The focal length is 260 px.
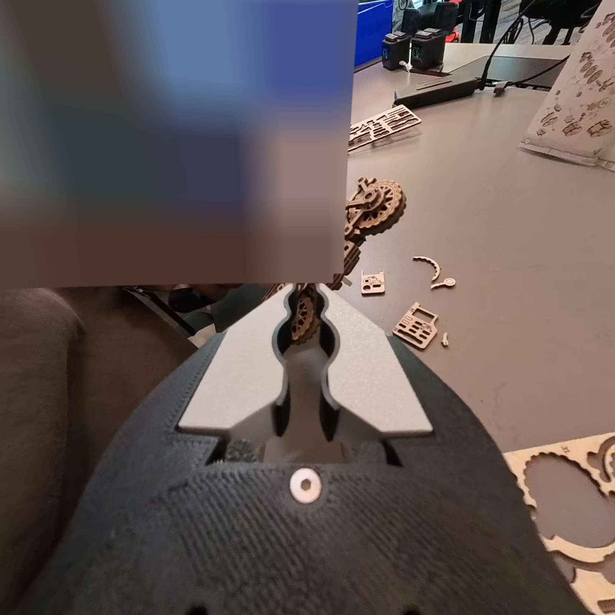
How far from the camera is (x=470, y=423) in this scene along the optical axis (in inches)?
2.56

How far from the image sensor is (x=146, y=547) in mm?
42

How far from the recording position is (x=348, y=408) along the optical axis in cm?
6.8

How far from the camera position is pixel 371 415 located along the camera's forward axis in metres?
0.067

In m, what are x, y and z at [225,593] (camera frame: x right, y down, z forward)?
(-0.012, 0.042, 0.038)

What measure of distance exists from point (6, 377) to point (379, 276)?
10.54 inches

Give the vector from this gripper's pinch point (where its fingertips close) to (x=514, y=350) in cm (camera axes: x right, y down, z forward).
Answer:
(14.9, 4.5, 3.3)

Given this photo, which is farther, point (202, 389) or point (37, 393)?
point (37, 393)

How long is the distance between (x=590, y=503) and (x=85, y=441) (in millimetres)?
288

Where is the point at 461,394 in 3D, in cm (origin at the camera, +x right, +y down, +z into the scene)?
(10.5, 6.0, 17.6)

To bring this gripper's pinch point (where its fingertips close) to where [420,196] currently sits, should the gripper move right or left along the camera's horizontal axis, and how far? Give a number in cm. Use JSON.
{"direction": "right", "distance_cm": 13.9}

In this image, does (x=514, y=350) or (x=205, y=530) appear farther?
(x=514, y=350)

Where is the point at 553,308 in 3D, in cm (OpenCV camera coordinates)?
(18.8, 0.1, 19.6)

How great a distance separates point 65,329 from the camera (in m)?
0.196

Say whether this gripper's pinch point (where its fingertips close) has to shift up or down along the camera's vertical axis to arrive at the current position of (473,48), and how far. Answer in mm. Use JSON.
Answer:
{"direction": "up", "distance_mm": 592}

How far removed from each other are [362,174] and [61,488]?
44.2 centimetres

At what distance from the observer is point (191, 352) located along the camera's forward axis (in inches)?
10.26

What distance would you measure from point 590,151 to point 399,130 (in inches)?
9.35

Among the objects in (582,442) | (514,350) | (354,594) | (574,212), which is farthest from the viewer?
(574,212)

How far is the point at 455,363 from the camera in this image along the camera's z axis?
0.190 metres

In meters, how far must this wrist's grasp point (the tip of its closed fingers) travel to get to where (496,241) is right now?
0.211

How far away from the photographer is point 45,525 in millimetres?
123

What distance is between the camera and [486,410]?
0.167 meters

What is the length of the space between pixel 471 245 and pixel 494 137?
0.225 meters

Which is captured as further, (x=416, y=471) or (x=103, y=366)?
(x=103, y=366)

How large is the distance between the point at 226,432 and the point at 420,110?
60.1 cm

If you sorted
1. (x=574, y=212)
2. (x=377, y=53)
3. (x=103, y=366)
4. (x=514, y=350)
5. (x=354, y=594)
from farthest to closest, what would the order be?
(x=377, y=53), (x=574, y=212), (x=103, y=366), (x=514, y=350), (x=354, y=594)
